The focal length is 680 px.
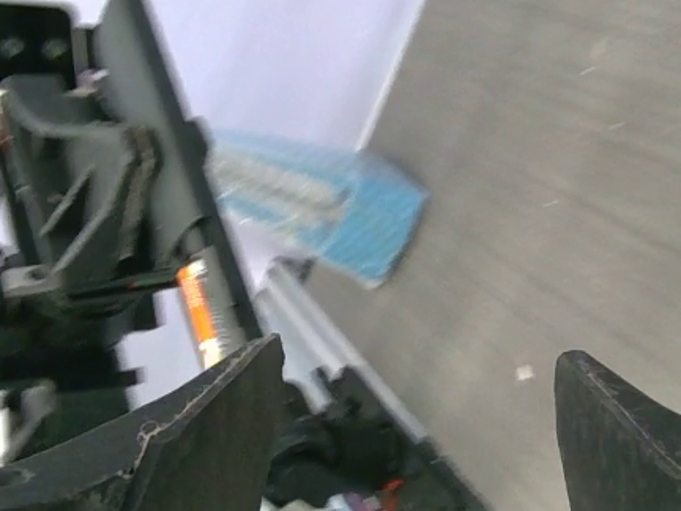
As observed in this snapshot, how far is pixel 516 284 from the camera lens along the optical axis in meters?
0.51

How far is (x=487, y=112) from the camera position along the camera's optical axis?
570 mm

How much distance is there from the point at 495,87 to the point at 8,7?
367 mm

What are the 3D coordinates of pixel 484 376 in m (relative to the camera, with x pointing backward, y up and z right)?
(-0.517, -0.094, 0.113)

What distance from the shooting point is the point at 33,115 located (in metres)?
0.29

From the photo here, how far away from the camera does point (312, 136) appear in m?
0.78

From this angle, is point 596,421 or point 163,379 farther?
point 163,379

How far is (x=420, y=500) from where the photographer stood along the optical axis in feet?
1.76

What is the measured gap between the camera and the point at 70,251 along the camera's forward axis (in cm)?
26.5

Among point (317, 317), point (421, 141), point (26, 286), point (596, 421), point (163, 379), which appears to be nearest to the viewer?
point (596, 421)

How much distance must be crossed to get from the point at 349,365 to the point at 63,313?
0.35 m

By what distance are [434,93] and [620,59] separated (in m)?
0.20

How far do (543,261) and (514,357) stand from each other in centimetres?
7.5

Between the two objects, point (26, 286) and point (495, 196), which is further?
point (495, 196)

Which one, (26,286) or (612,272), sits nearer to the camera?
(26,286)

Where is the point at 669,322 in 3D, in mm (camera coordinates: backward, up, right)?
(-396, -41, 202)

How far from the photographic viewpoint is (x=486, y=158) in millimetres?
561

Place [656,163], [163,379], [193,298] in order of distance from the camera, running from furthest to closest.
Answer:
[163,379] > [656,163] > [193,298]

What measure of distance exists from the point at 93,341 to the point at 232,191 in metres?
0.21

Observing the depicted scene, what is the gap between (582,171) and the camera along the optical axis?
1.557 ft

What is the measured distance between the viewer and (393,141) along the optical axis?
2.218ft

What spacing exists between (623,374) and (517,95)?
0.806ft

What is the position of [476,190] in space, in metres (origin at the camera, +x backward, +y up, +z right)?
(-0.564, 0.055, 0.115)
